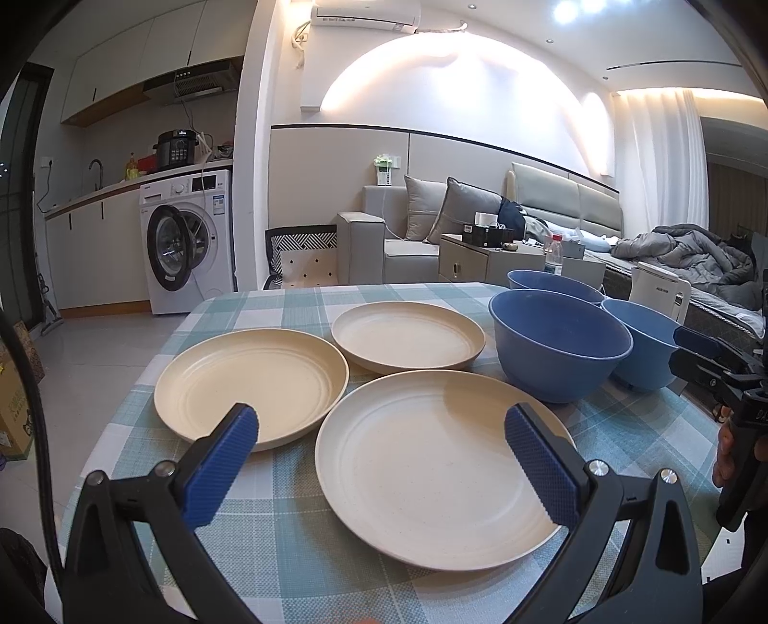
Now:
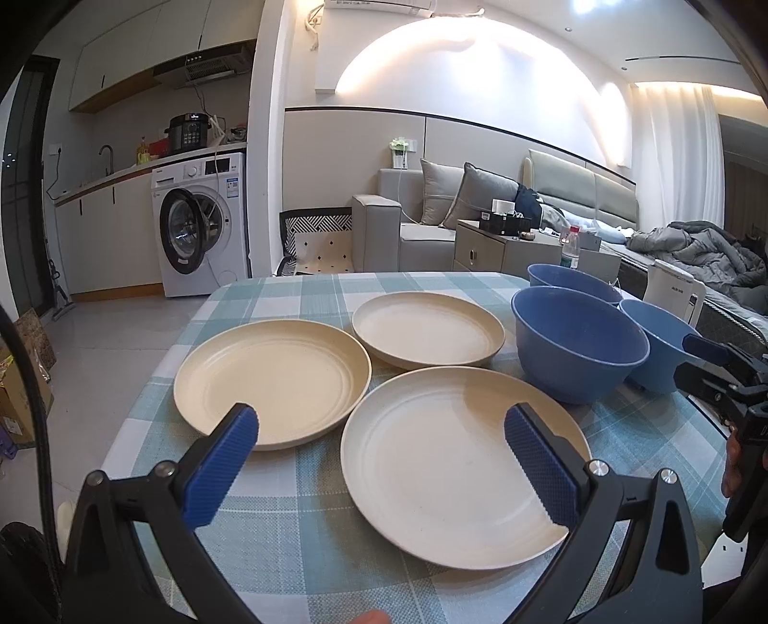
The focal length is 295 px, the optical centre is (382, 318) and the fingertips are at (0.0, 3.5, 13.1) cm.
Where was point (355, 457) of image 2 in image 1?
[331, 460]
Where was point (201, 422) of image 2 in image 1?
[182, 427]
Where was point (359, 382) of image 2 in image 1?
[336, 387]
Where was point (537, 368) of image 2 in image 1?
[518, 369]
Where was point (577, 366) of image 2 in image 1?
[558, 363]
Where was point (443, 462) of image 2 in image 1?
[423, 464]
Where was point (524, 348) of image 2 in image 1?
[503, 350]
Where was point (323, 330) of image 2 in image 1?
[302, 338]
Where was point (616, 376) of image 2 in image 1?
[599, 372]
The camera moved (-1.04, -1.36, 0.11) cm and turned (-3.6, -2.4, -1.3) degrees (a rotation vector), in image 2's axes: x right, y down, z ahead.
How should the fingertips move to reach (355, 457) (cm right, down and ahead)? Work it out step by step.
Same point in image 1: (331, 460)
Lens distortion: small
Without the rotation = (331, 460) rotated by (3.6, 2.4, 1.3) degrees = (342, 436)
Disparity in y = 436 - 457 = -21 px
Pixels from centre = 436 - 318 = 118 px
Depth = (focal length × move down - pixels from centre × move ahead) / disparity = (295 × (-1.36) - 118 × 0.11) / (-21) = (-401.2 - 12.98) / (-21) = -414.18 / (-21) = 19.7 cm
Right of the camera ≈ -1.9 cm
Down from the camera ≈ 10.1 cm
Offset = (right, down, depth) - fingertips = (-1.9, 10.1, 19.7) - (0.0, 3.5, 13.1) = (-1.9, 6.6, 6.6) cm
Between the fingers? no
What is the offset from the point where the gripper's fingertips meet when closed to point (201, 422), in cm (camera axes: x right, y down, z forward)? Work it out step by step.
Same point in image 1: (182, 427)
Lens distortion: too large to triangulate
Estimated depth ≈ 21.1 cm
Right of the camera ≈ -15.7 cm
Down from the camera ≈ 9.1 cm
Offset = (right, down, depth) - fingertips = (-15.7, 9.1, 21.1) - (0.0, 3.5, 13.1) = (-15.7, 5.6, 8.0) cm
Between the fingers? no
